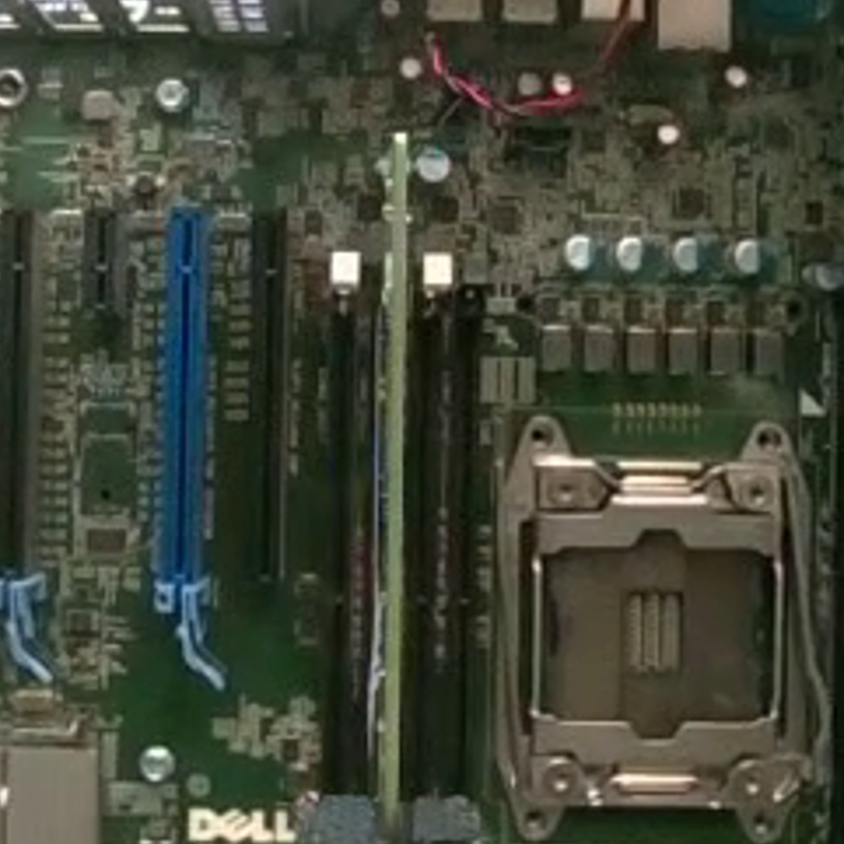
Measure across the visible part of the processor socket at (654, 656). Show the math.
Physical span ≈ 8.4 cm
Endpoints: (654, 460), (654, 807)
Span in the image = 807 − 460 = 347 px
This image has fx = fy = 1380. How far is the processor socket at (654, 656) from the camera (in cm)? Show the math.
Depth = focal length × physical span / span in the image = 1380 × 8.4 / 347 = 33.4 cm
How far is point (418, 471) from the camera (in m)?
0.337
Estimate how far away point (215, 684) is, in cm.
32.4
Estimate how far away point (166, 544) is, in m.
0.334
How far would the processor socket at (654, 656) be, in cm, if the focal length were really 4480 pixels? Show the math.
Depth = focal length × physical span / span in the image = 4480 × 8.4 / 347 = 108.4 cm
